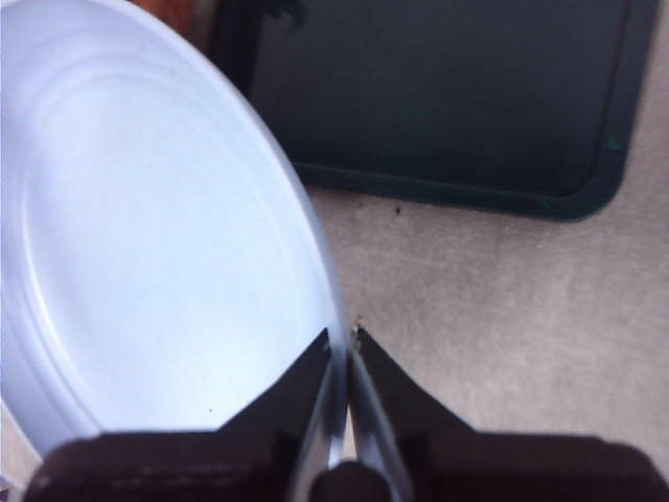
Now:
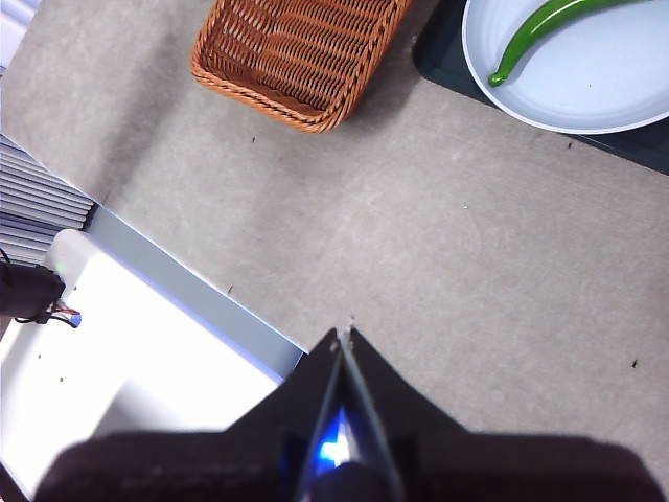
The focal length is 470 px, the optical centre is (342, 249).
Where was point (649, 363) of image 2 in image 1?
hidden
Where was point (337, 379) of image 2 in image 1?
on the gripper
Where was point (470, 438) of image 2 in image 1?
on the gripper
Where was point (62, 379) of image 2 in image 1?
out of view
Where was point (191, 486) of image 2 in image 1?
on the gripper
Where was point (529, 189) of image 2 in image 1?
[369, 280]
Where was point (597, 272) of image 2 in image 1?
[482, 373]
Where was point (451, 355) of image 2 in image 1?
out of view
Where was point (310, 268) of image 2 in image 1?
hidden
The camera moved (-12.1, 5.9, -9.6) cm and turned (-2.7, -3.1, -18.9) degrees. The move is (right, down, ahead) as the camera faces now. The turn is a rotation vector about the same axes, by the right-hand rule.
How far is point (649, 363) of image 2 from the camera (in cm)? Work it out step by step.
Same point in image 1: hidden, so can't triangulate
Depth ≈ 32.0 cm
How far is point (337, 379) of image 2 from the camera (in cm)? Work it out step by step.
Same point in image 1: it moves with the camera, so can't triangulate
Depth ≈ 10.7 cm
